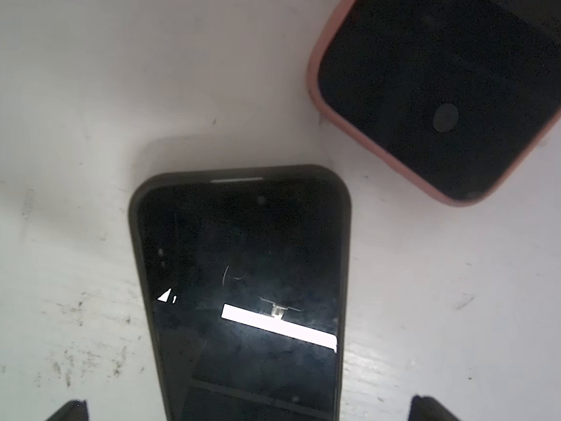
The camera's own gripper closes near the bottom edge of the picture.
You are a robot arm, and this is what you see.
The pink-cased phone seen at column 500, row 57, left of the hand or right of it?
Going by the photo, right.
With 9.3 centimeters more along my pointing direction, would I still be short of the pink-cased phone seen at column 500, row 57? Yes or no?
no
